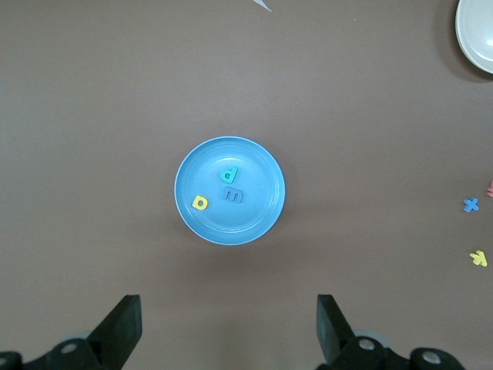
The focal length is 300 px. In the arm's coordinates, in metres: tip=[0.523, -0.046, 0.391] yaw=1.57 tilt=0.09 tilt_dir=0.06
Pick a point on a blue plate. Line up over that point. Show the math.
Blue plate: at (229, 190)
Going straight down, the gripper lands at: (242, 184)
Gap right in the image ≈ -0.023 m
Gap up in the image ≈ -0.010 m
Image right, in the arm's axes = (cos(yaw), sin(yaw)) = (cos(1.57), sin(1.57)) = (0.001, 1.000)
Image up, in the arm's axes = (-sin(yaw), cos(yaw)) = (-1.000, 0.001)
Move = gap right * image right + gap up * image up = -0.023 * (0.001, 1.000) + (-0.010) * (-1.000, 0.001) = (0.010, -0.023) m
Target = tip + move = (0.523, -0.046) + (0.010, -0.023) = (0.533, -0.069) m
Distance to move = sqrt(0.010^2 + (-0.023)^2) = 0.025 m
Lined up already (within 0.02 m)? 0.025 >= 0.02, so no
